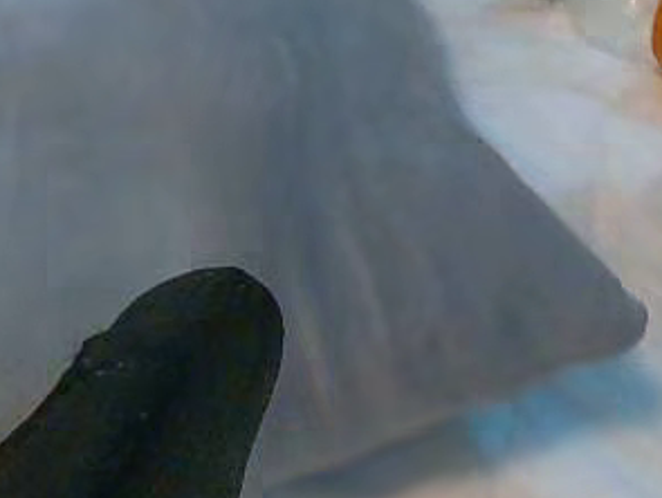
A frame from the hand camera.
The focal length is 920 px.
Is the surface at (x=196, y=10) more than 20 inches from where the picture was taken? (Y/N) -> N
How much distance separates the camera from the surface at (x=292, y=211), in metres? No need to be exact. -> Approximately 0.21 metres.
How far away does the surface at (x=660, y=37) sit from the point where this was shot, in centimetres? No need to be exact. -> Roughly 34 centimetres from the viewpoint.
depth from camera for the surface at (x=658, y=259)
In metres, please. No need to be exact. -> It's about 0.30 metres away.
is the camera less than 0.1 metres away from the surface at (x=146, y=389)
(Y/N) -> Y
